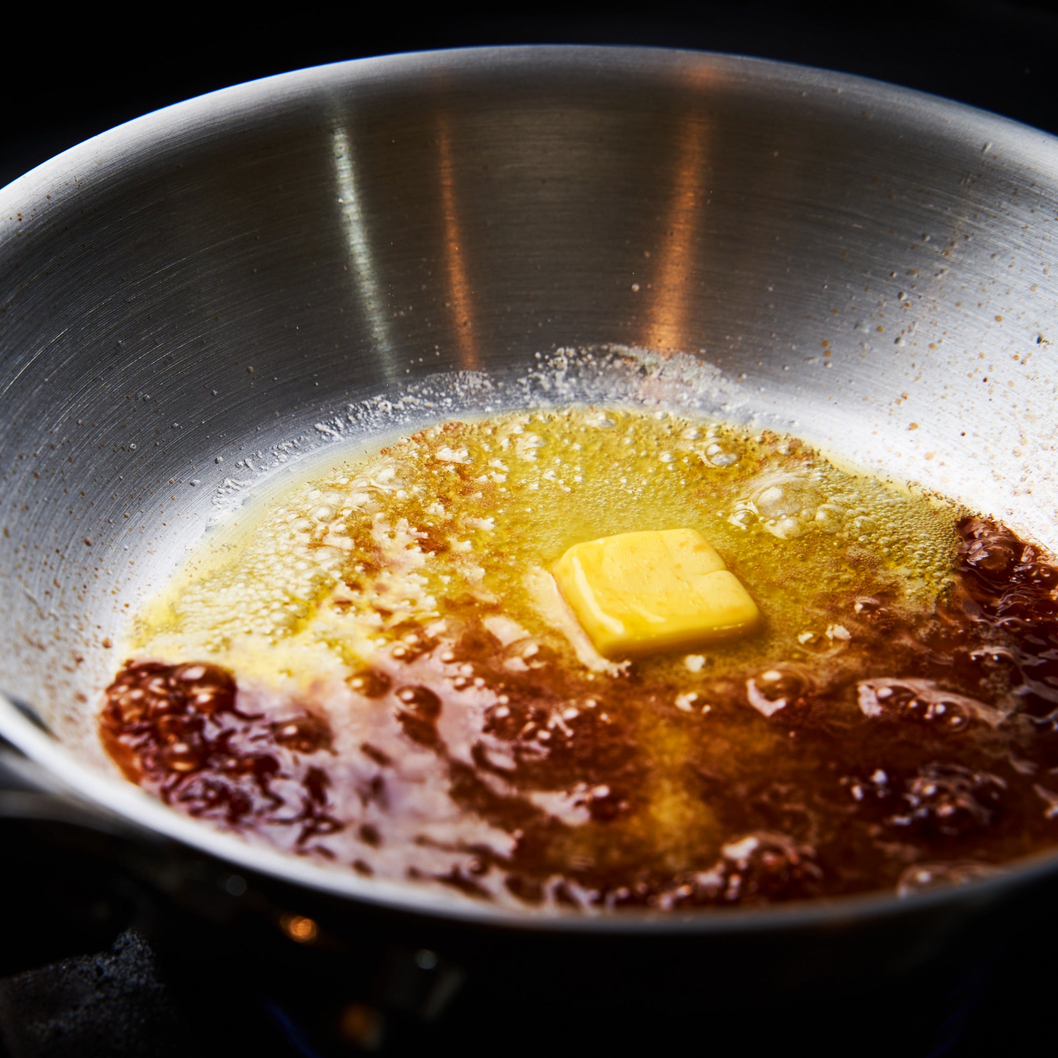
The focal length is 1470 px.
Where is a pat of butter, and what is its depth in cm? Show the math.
Location: (653, 592)
Opposite edges: (553, 576), (759, 611)
Size in the image = sqrt((759 - 553)**2 + (611 - 576)**2) = 209 px
Actual size ~ 3.2 cm
Depth = focal length * actual size / size in the image = 1470 * 3.2 / 209 = 22.5 cm
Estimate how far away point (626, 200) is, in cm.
27.7
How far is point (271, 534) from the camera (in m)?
0.247
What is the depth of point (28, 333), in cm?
22.5
